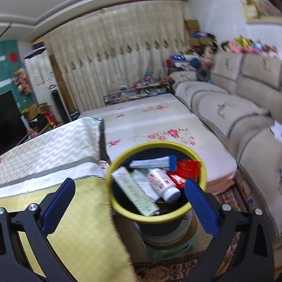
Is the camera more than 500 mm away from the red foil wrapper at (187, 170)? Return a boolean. false
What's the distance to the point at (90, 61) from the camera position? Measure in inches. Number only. 88.8
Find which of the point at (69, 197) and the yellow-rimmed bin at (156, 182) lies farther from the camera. yellow-rimmed bin at (156, 182)
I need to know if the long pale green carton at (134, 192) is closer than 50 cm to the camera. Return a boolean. true
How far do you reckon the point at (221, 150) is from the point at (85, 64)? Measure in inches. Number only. 109.8
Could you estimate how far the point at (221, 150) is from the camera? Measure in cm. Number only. 92.4
